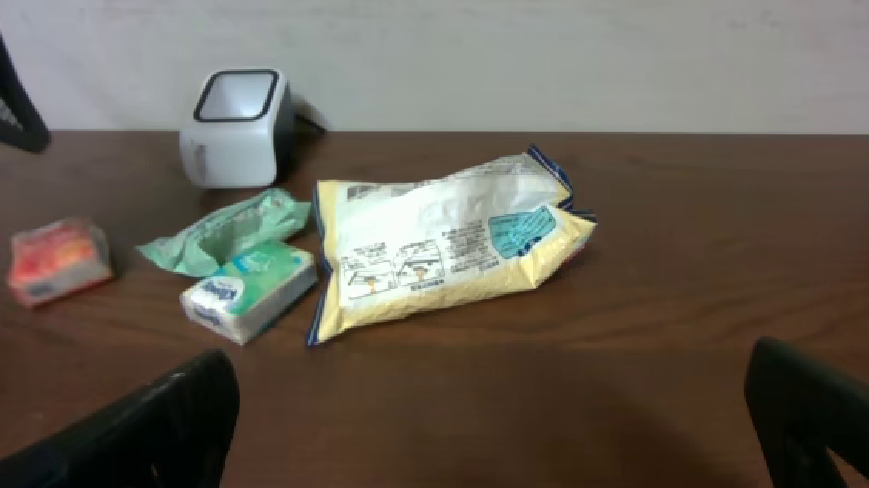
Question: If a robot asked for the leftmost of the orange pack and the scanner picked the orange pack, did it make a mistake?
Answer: no

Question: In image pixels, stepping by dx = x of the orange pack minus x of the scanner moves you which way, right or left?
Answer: left

